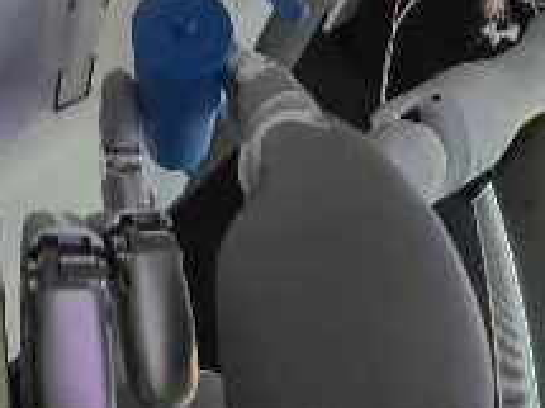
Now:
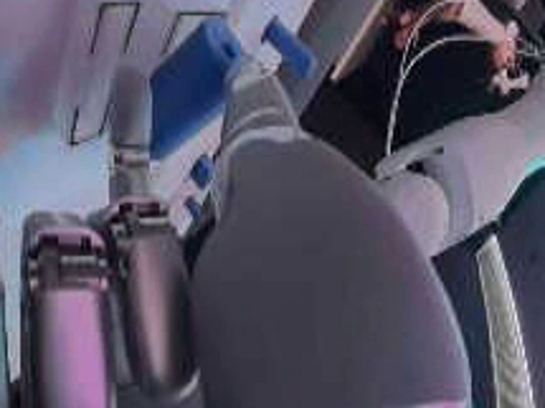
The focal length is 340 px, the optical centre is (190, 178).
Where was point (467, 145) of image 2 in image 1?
[464, 93]
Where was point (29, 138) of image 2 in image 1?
[11, 105]
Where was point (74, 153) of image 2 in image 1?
[60, 119]
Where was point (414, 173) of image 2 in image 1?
[410, 123]
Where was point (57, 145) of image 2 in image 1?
[41, 112]
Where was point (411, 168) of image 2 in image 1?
[407, 118]
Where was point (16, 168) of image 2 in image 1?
[0, 137]
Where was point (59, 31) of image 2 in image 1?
out of view
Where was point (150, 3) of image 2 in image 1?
out of view
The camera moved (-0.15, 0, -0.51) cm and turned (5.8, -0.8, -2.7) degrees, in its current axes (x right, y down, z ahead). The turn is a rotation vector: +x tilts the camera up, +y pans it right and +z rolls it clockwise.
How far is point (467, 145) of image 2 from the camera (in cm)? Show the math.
Match in image 1: (464, 93)
Lens distortion: too large to triangulate
Depth ~ 31.1 cm
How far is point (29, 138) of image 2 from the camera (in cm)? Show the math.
Match in image 1: (11, 105)
Lens distortion: too large to triangulate
Depth ~ 13.0 cm
